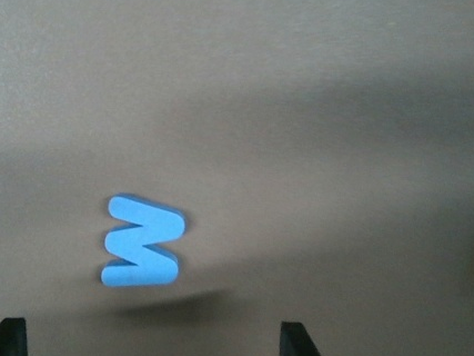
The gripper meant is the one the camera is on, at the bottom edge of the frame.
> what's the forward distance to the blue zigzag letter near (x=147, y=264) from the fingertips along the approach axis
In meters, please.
0.018 m
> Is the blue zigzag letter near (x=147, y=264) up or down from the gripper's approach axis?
up
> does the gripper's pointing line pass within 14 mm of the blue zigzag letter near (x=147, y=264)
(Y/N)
N
